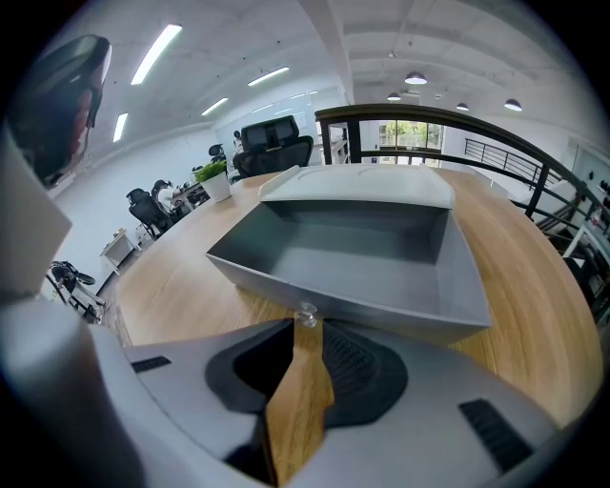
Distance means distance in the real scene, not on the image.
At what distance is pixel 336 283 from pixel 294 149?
0.939 meters

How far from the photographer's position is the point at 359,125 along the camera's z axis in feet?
1.814

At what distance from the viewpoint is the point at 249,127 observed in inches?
24.25

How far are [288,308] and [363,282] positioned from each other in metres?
0.085

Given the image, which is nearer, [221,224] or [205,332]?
[205,332]

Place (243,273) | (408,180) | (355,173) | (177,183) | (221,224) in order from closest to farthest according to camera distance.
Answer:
1. (243,273)
2. (408,180)
3. (355,173)
4. (221,224)
5. (177,183)

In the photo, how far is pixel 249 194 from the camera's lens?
492 millimetres

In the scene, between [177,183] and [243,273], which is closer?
[243,273]

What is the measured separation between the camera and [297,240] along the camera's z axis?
0.730 feet

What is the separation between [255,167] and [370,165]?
2.751 ft

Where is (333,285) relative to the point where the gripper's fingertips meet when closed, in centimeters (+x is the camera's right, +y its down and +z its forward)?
(3.7, -1.2, 4.8)

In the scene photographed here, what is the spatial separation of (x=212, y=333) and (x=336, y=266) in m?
0.167

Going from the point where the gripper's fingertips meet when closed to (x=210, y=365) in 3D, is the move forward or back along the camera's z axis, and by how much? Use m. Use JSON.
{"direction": "back", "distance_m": 0.063}

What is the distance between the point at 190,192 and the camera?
2051mm

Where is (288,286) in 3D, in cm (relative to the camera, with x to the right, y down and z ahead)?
(-1.4, 3.0, 11.1)

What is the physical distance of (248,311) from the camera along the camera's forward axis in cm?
14.9

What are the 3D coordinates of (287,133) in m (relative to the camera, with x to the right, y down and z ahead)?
(-0.107, -0.671, 0.706)

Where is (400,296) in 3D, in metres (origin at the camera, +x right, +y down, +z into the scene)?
(0.097, 0.049, 0.128)

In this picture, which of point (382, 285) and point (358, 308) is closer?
point (358, 308)

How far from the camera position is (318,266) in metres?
0.178

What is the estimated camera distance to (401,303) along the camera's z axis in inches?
4.99

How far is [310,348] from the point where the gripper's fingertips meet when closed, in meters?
0.040

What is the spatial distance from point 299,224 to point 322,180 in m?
0.084

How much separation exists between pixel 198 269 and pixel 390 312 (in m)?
0.289

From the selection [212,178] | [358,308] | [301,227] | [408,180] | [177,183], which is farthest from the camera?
[177,183]

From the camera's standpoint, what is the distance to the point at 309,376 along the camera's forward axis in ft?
0.318

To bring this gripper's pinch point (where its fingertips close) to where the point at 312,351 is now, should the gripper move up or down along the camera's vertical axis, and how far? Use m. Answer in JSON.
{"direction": "down", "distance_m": 0.039}
